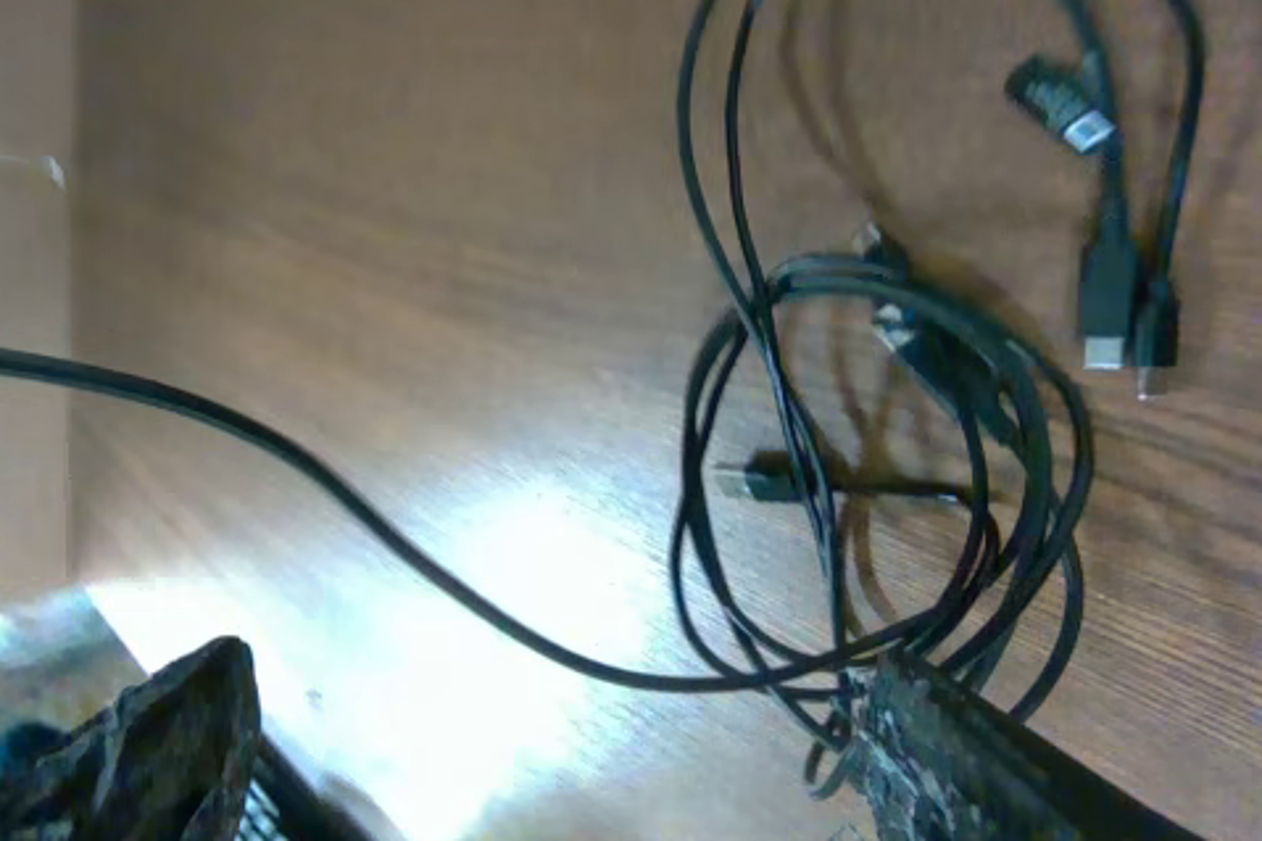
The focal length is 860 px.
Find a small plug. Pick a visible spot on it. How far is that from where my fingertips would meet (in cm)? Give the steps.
Where the fingertips would meet: at (567, 689), depth ≈ 9.5 cm
Small plug: at (1160, 309), depth ≈ 19.8 cm
Ahead = object depth - fingertip depth = 19.8 - 9.5 = 10.3 cm
Right of the fingertips ≈ 13.8 cm
Down from the fingertips ≈ -5.0 cm
Total distance = √(ahead² + right² + down²) = √(10.3² + 13.8² + (-5.0)²) = 17.9 cm
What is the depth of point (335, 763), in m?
0.483
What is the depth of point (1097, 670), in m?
0.214
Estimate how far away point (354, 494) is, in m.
0.444
